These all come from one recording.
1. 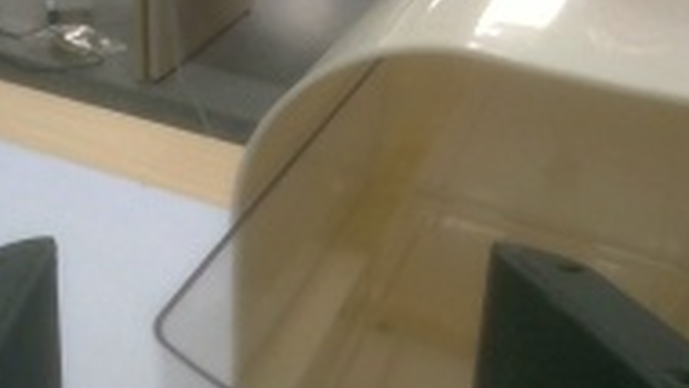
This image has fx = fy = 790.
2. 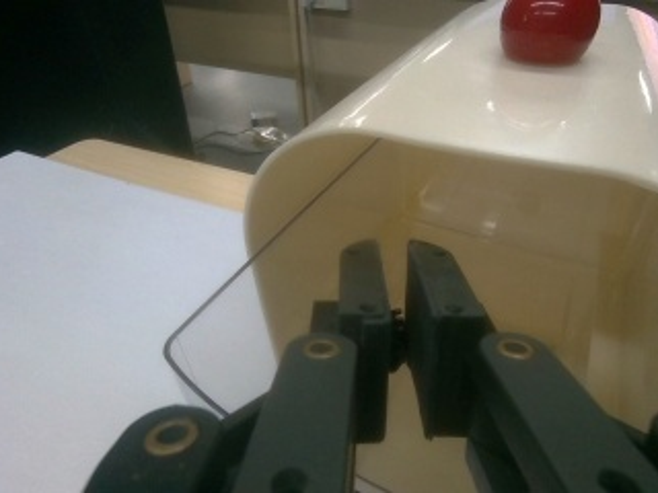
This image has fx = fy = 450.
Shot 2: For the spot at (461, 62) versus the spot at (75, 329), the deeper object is the spot at (75, 329).
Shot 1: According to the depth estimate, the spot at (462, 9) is 15.8 cm from the camera.
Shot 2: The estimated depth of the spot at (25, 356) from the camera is 33.3 cm.
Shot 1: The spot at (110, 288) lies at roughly 38.6 cm from the camera.
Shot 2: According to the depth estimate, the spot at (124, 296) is 37.5 cm from the camera.
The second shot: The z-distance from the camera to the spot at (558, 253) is 23.0 cm.
